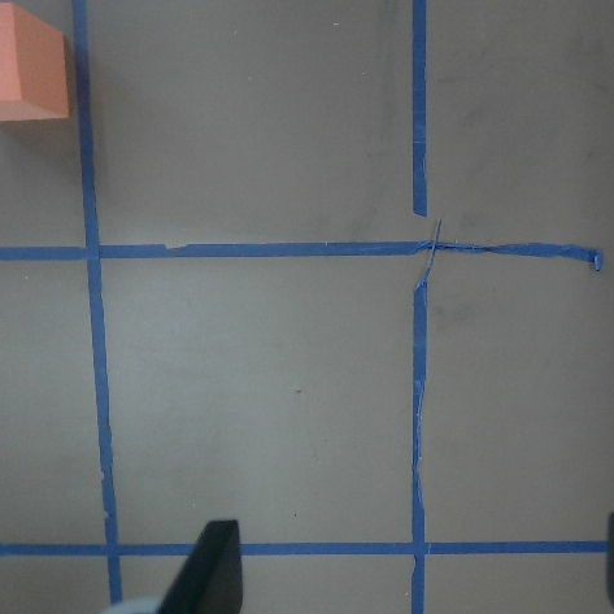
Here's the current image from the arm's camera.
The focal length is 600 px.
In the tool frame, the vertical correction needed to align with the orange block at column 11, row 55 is 195 millimeters up.
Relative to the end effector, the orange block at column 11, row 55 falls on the left.
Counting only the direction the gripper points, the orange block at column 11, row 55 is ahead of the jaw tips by 230 millimeters.
